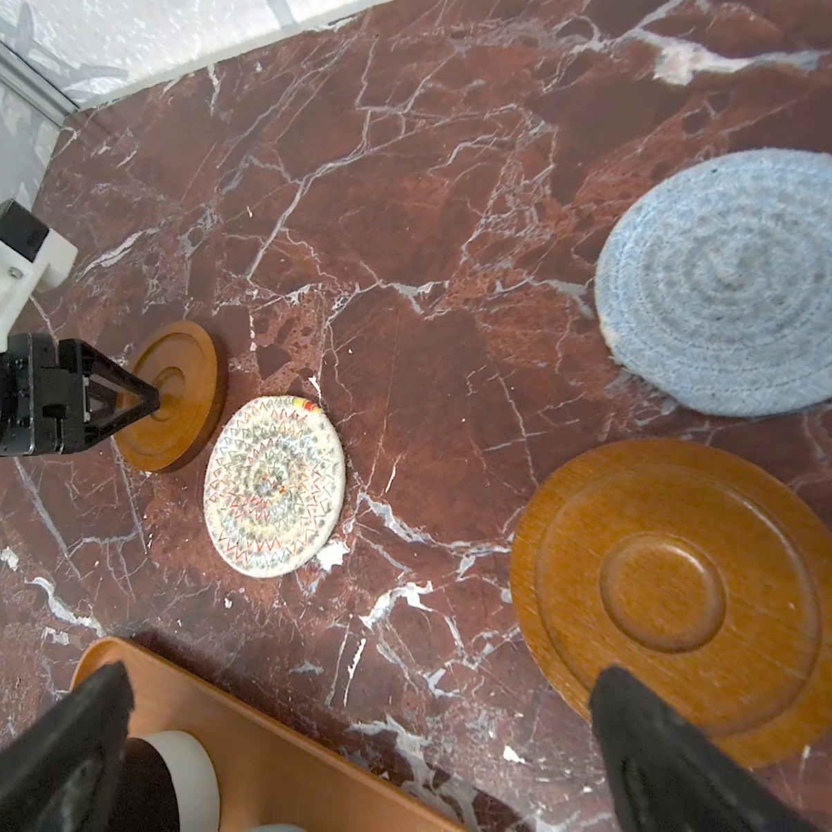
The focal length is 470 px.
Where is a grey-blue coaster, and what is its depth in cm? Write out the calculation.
Pixel: (761, 267)
Endpoints: (736, 153), (787, 410)
Apparent span = √((787 − 736)² + (410 − 153)²) = 262 px
Actual span ≈ 10.8 cm
Depth = focal length × actual span / apparent span = 470 × 10.8 / 262 = 19.4 cm
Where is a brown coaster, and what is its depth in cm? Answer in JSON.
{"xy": [683, 576], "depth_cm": 17.8}
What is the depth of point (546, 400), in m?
0.224
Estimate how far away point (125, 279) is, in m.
0.436
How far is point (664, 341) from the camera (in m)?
0.200
